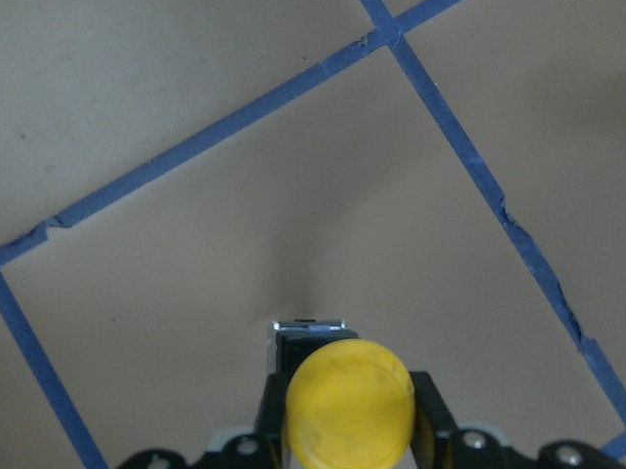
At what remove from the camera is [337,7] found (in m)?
0.25

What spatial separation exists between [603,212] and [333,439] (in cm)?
19.0

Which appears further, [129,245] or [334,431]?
[129,245]

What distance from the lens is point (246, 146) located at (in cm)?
24.7

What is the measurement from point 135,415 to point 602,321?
0.783 ft

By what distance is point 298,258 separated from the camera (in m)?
0.24

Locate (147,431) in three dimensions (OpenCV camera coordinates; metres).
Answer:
(-0.083, 0.098, 0.238)

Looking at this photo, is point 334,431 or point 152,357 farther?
point 152,357

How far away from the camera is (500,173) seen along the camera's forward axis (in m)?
0.24

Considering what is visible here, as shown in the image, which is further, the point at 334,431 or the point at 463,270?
the point at 463,270

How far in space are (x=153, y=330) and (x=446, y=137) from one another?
179 mm

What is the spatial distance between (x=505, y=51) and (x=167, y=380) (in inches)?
9.52

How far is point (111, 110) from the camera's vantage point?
249mm

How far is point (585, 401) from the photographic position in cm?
23.7

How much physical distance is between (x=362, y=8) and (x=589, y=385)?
224 mm

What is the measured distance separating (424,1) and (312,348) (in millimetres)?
188

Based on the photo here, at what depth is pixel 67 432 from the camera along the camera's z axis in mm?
238

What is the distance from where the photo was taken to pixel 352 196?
0.802 feet

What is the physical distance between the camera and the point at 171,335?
0.24 meters

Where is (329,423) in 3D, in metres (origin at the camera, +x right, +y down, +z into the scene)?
(0.005, 0.054, 0.138)

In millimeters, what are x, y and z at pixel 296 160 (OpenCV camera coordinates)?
(-9, -38, 246)
